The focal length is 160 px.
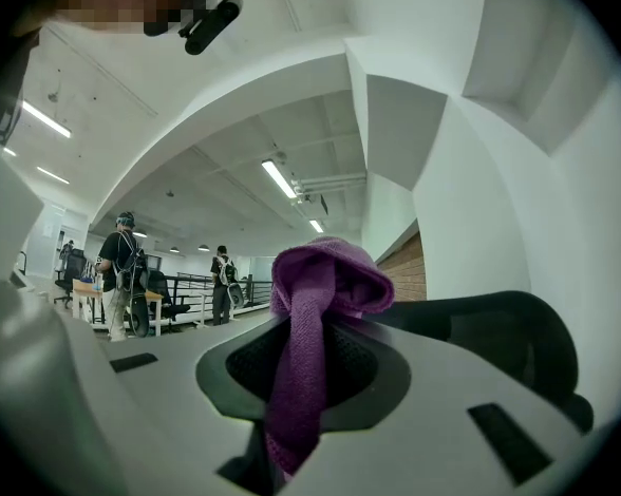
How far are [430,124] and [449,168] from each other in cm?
12.5

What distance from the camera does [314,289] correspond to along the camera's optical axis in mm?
93

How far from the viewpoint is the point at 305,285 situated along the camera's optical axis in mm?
96

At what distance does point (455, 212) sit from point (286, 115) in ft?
7.658

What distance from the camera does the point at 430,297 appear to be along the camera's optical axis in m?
0.459

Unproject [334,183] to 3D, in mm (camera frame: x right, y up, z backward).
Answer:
(425, 1149, -2682)

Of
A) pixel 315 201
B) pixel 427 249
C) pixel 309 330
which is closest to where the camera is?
pixel 309 330

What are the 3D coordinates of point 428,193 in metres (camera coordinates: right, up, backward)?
(0.374, 0.167, -0.424)

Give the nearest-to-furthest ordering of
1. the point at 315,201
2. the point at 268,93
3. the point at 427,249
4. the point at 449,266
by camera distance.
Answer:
the point at 449,266
the point at 427,249
the point at 268,93
the point at 315,201

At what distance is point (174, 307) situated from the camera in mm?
2094

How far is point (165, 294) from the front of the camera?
224.4 centimetres

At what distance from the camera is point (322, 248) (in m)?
0.095

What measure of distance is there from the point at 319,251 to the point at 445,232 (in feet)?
1.438

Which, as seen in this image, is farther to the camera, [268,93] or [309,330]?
[268,93]

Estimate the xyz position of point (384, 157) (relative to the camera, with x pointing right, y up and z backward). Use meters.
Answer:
(0.278, 0.331, -0.509)

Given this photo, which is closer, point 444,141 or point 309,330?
point 309,330

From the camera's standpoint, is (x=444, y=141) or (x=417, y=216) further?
(x=417, y=216)

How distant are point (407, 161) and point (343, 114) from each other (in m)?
1.829

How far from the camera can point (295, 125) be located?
1.904m

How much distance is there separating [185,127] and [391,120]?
1356mm

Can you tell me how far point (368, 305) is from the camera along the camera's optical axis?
0.097m

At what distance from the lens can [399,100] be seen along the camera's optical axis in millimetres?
278

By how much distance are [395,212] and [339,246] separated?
1134mm
